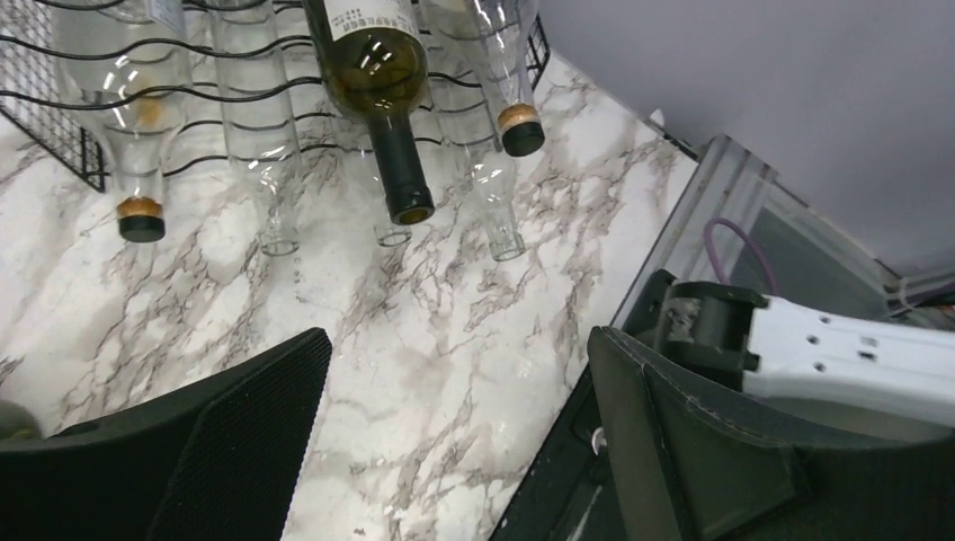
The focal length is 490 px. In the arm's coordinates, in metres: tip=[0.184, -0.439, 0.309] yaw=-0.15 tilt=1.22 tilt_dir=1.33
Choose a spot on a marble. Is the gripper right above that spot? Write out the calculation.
Marble: pixel (458, 329)
Going straight down, the gripper lands at: (388, 410)
Gap right in the picture ≈ 0.061 m
Gap up in the picture ≈ 0.072 m
Picture right, in the arm's axes = (cos(yaw), sin(yaw)) = (cos(-0.15), sin(-0.15)) = (0.989, -0.149)
Picture up, in the arm's axes = (-sin(yaw), cos(yaw)) = (0.149, 0.989)
Move = gap right × picture right + gap up × picture up = 0.061 × (0.989, -0.149) + 0.072 × (0.149, 0.989) = (0.071, 0.062) m
Target = tip + move = (0.184, -0.439) + (0.071, 0.062) = (0.255, -0.377) m
Distance to move = √(0.071² + 0.062²) = 0.094 m
Lined up (within 0.02 m)? 0.094 ≥ 0.02, so no
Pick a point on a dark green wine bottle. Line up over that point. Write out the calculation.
Dark green wine bottle: pixel (373, 61)
Going straight down, the gripper lands at: (388, 410)
Gap right in the picture ≈ -0.034 m
Gap up in the picture ≈ 0.202 m
Picture right, in the arm's axes = (cos(yaw), sin(yaw)) = (cos(-0.15), sin(-0.15)) = (0.989, -0.149)
Picture up, in the arm's axes = (-sin(yaw), cos(yaw)) = (0.149, 0.989)
Move = gap right × picture right + gap up × picture up = -0.034 × (0.989, -0.149) + 0.202 × (0.149, 0.989) = (-0.004, 0.205) m
Target = tip + move = (0.184, -0.439) + (-0.004, 0.205) = (0.180, -0.234) m
Distance to move = √((-0.004)² + 0.205²) = 0.205 m
Lined up already (within 0.02 m)? 0.205 ≥ 0.02, so no
